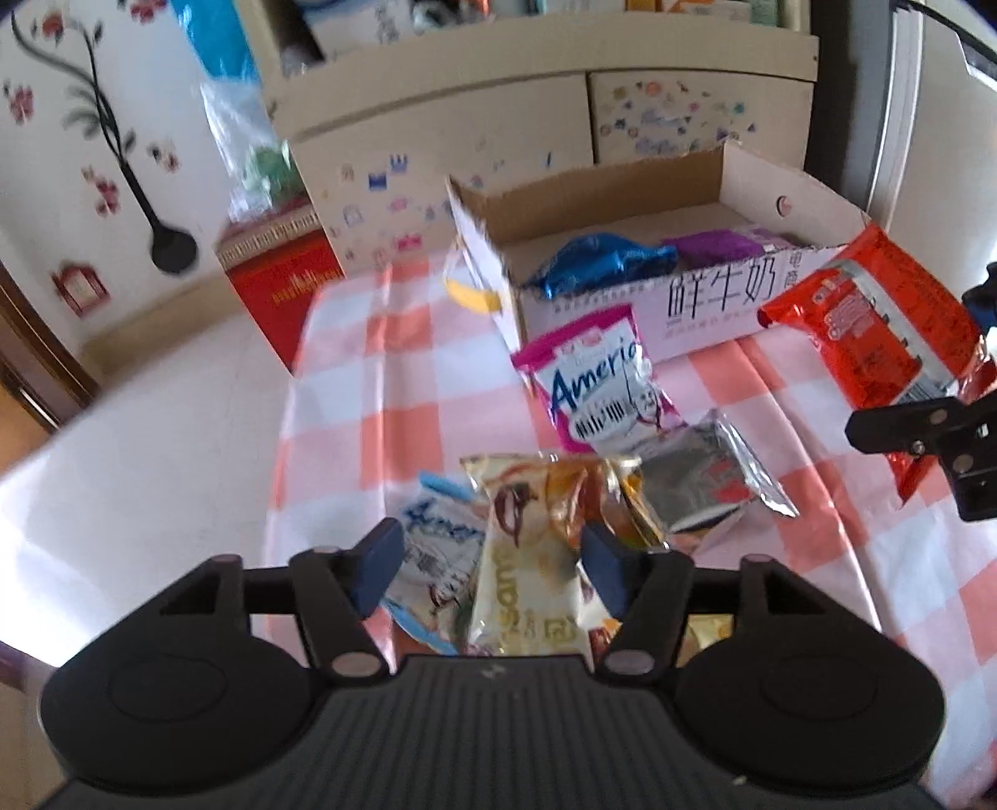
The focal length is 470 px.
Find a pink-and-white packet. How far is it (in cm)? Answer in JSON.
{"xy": [590, 369], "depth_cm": 23.0}
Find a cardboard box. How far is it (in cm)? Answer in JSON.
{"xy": [648, 200], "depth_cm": 39.1}
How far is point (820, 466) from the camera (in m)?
0.216
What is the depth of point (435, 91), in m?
0.309
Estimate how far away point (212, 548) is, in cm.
58.1
